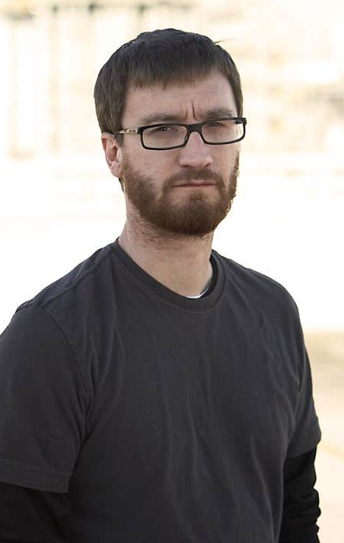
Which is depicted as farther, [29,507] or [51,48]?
[51,48]

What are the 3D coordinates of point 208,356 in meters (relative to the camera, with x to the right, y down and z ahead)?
(0.08, 0.18, 2.24)

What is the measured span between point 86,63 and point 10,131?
551 centimetres

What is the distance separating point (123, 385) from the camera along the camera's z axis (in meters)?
2.12

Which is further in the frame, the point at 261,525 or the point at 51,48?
the point at 51,48

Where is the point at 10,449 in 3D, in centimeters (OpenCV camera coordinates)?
(-31, 33, 206)

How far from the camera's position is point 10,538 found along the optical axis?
6.84ft

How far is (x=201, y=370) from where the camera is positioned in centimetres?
222

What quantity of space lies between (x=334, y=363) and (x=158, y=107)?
38.4 feet

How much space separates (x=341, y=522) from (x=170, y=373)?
611 centimetres

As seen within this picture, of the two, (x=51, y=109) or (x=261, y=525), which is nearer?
(x=261, y=525)

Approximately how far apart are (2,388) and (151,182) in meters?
0.51

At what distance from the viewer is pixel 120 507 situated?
217 centimetres

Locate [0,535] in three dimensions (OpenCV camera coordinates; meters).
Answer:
(-0.33, 0.50, 2.09)

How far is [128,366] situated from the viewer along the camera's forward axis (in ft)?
7.00

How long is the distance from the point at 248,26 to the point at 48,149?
12998 millimetres

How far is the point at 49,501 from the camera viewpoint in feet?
6.86

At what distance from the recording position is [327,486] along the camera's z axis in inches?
345

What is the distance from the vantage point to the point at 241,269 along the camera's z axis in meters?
2.51

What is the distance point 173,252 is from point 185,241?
34 mm

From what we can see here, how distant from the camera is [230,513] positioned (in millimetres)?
2261
